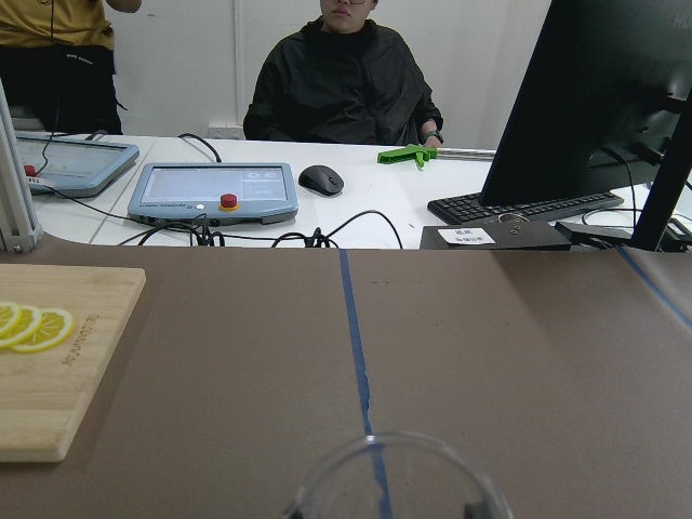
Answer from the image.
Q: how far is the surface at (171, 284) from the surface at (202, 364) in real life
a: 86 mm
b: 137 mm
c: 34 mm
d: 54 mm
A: b
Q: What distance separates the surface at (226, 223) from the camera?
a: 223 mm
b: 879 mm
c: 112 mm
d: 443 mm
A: b
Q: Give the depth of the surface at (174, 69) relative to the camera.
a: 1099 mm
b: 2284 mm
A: b
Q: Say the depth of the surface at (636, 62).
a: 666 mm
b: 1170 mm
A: a
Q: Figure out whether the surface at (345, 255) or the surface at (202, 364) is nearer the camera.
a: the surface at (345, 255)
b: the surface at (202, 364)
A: b
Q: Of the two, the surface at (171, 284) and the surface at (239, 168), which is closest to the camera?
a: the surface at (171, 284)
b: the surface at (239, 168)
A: a
